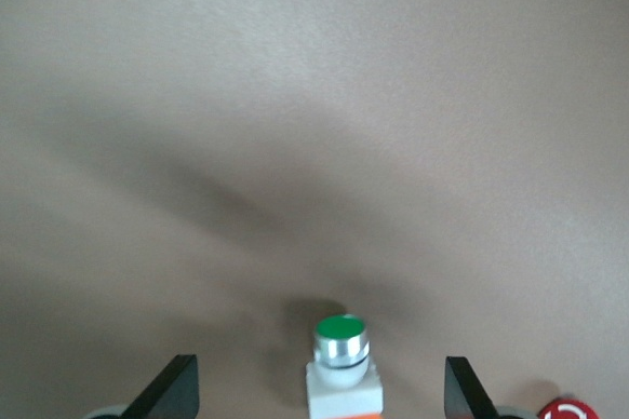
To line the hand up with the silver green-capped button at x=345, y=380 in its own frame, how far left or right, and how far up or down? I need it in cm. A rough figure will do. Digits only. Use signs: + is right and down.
[1, 3]
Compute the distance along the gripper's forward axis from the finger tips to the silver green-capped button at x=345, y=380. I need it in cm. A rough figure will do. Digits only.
4
